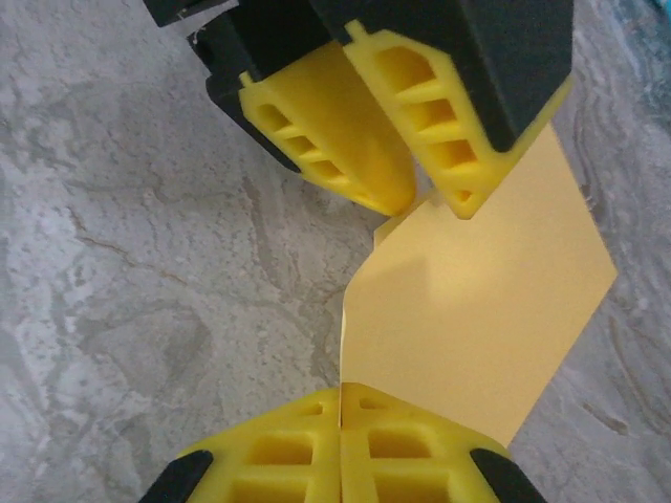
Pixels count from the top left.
> Point (x=374, y=29) nearer to the lens than the sheet at (x=482, y=304)? Format: JSON
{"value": true}
> How far off is point (x=386, y=186) from whoever took this picture in meters? Format: JSON
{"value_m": 0.132}
> Which of the two, point (x=586, y=236) or point (x=315, y=86), is further from the camera? Format: JSON
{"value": "point (x=586, y=236)"}
